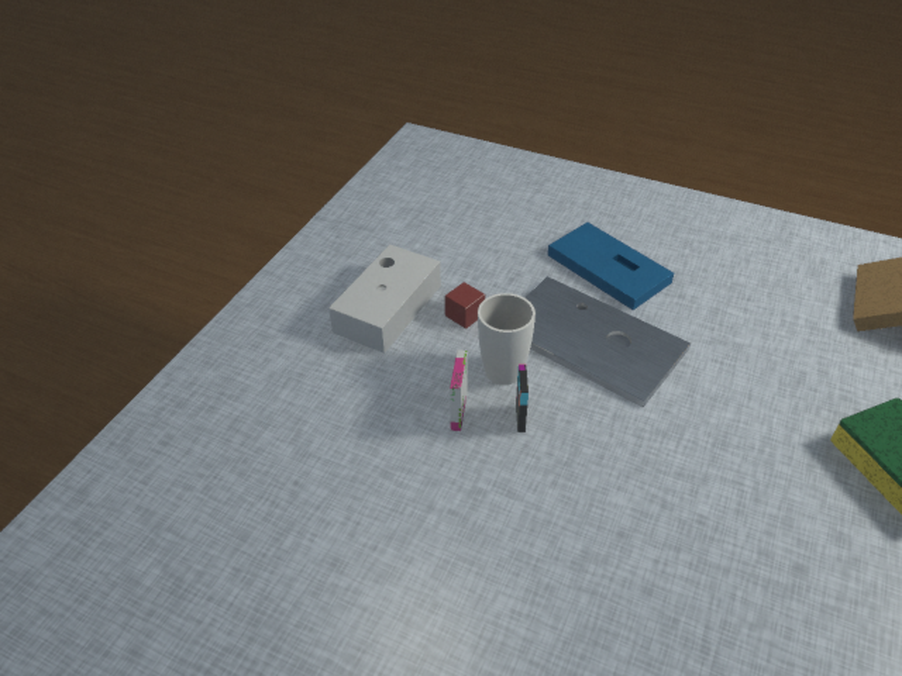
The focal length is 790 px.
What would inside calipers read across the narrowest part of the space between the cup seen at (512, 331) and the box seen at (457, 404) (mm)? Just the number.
20
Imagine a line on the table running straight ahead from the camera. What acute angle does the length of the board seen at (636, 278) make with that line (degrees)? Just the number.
41
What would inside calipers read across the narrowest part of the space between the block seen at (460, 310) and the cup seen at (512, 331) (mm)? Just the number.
47
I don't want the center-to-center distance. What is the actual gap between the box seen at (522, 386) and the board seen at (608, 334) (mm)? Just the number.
67
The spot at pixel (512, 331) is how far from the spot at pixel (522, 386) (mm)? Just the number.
51
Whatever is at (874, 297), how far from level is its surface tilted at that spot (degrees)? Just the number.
31
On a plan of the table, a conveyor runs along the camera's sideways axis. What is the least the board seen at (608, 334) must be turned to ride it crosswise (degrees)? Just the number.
51
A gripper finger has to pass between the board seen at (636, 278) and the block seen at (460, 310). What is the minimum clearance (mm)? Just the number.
123
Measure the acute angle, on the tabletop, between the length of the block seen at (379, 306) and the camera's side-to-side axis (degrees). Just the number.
61
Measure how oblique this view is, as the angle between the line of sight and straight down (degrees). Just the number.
45
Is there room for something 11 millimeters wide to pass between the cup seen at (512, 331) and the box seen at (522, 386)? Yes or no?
Yes
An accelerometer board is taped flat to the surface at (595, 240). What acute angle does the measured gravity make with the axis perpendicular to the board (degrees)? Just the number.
0
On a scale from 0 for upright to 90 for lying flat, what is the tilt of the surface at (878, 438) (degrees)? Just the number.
90
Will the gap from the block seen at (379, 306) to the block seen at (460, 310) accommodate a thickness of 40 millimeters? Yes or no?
No
